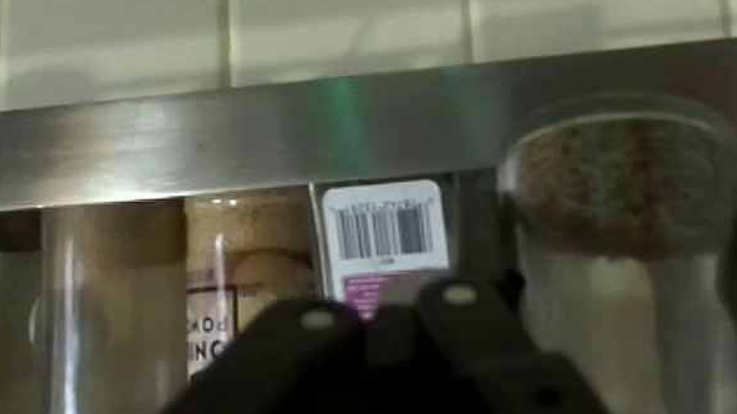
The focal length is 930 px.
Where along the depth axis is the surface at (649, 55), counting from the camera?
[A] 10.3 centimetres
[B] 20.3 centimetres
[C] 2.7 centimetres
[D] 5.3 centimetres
[B]
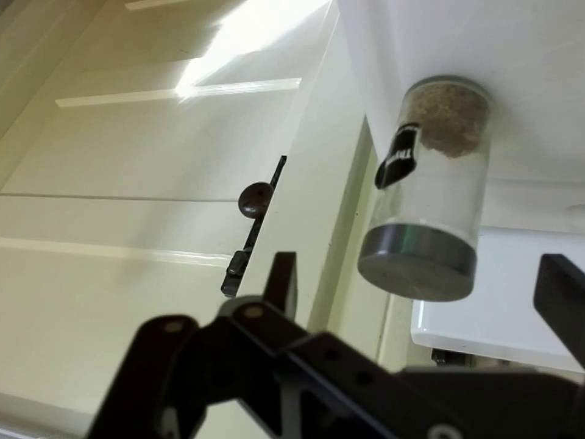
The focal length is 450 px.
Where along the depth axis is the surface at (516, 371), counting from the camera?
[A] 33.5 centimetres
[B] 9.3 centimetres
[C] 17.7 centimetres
[B]
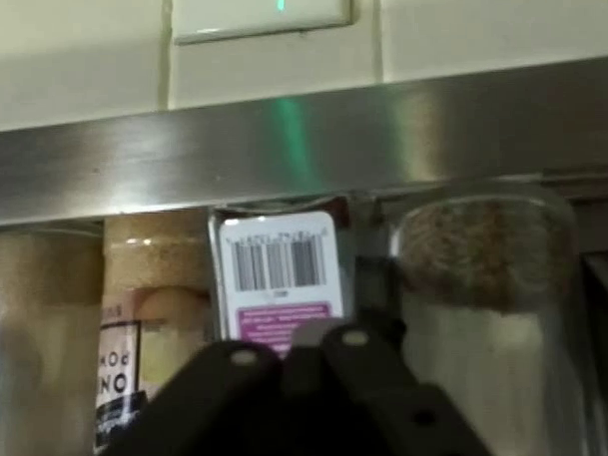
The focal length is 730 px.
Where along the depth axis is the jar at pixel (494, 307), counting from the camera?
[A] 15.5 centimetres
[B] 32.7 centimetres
[A]
